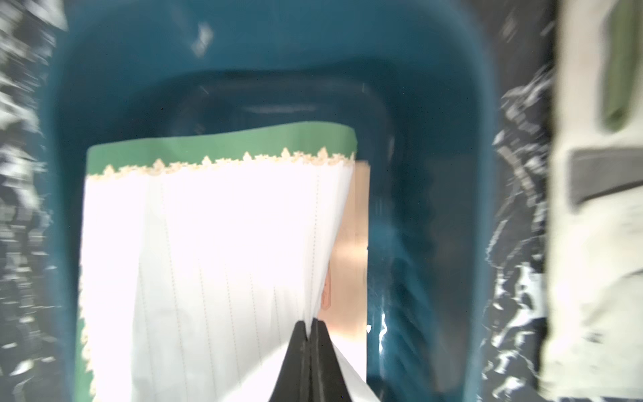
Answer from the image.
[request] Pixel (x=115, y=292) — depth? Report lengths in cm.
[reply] 9.0 centimeters.
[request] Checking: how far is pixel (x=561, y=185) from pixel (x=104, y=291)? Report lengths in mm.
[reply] 248 millimeters.
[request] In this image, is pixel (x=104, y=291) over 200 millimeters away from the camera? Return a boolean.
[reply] False
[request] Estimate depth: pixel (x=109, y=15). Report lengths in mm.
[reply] 70 millimeters.
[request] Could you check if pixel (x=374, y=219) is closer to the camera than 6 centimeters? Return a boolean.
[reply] False
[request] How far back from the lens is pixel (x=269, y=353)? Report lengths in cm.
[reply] 10.1 centimeters.
